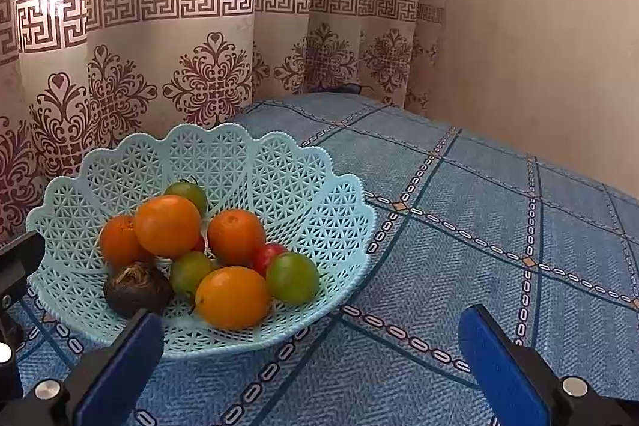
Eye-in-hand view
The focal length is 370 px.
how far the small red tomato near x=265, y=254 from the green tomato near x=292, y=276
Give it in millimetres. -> 34 millimetres
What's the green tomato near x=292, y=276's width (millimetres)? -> 29 millimetres
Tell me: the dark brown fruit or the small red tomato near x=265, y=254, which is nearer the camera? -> The dark brown fruit
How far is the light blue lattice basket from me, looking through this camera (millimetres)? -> 270 millimetres
